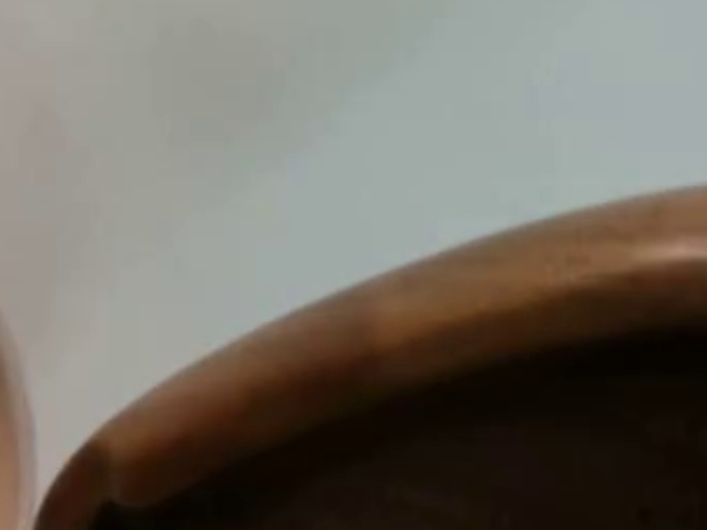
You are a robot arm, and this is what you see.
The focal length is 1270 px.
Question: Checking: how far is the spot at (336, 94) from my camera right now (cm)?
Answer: About 41.0 cm from the camera.

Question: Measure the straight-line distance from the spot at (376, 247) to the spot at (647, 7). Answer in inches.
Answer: The distance is about 6.0 in.

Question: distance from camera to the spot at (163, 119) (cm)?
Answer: 38.1 cm, roughly.

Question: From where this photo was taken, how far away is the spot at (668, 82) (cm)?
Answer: Its depth is about 47.8 cm.

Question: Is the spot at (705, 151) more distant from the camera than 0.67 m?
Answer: No

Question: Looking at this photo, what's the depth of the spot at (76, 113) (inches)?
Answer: Looks like 14.5 in.

